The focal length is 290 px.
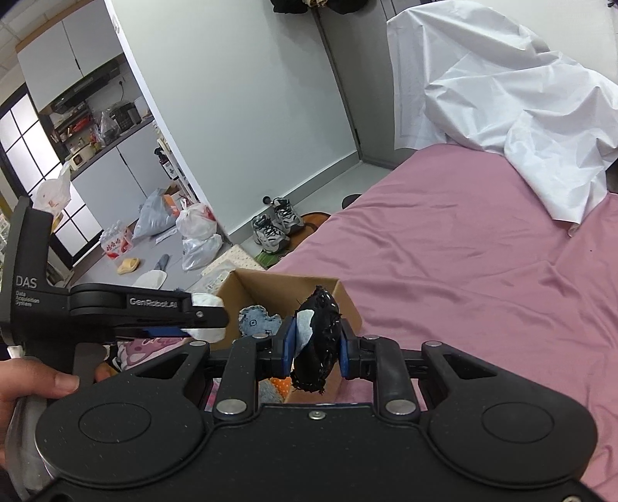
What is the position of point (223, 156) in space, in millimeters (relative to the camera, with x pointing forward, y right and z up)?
(1226, -428, 451)

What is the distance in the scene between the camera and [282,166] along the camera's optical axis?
142.6cm

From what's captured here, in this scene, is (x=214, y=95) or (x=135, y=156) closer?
(x=214, y=95)

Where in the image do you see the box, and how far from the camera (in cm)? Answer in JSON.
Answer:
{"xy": [270, 286], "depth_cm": 34.0}

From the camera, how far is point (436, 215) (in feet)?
1.417

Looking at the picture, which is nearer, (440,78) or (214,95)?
(440,78)

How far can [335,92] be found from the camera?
141.1 cm

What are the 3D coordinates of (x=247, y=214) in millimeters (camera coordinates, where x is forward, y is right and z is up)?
(1418, -352, 205)

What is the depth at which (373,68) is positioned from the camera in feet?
3.766

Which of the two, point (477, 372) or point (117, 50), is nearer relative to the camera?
point (477, 372)

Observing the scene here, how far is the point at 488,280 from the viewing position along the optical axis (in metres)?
0.312

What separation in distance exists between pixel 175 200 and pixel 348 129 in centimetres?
114.0

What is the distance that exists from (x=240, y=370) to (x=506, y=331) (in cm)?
29.5

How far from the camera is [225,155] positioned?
4.025 ft

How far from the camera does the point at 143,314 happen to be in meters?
0.152

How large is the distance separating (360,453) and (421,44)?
2.520ft

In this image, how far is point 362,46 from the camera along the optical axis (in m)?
1.092

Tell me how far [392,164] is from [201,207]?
102.6 cm
